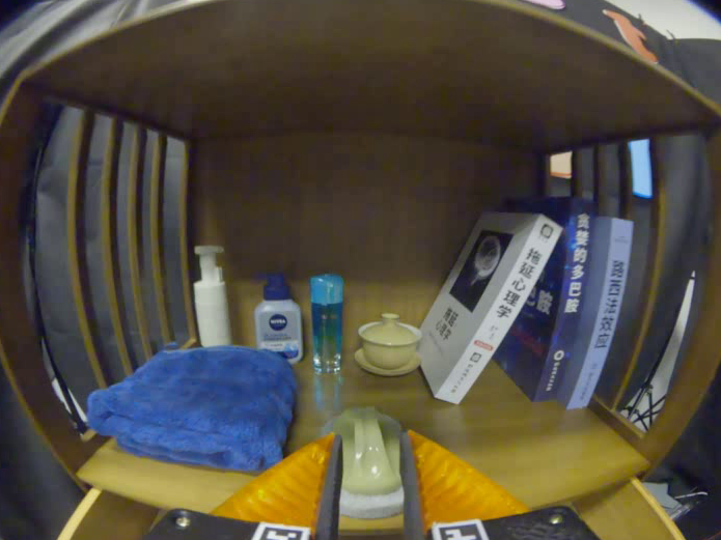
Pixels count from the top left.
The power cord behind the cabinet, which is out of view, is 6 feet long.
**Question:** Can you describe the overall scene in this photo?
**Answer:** A wooden shelf unit with slatted sides holds a folded blue cloth, a few bottles, a lidded cup on a saucer and some leaning books. In the foreground, a gripper with orange fingers is around a pale green object.

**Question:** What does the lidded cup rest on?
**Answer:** A matching saucer

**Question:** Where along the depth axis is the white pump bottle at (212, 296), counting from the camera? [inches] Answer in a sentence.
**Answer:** The camera is separated from the white pump bottle at (212, 296) by 16.3 in.

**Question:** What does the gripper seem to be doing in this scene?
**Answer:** It seems to be picking up or placing a pale green object at the front of the wooden shelf.

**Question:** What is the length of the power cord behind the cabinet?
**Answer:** The power cord is 6 feet long.

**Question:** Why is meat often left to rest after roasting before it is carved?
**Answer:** Resting helps the meat keep more of its juices when it is cut.

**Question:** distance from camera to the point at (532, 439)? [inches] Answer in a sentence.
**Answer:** The point at (532, 439) sits 10.4 in from the camera.

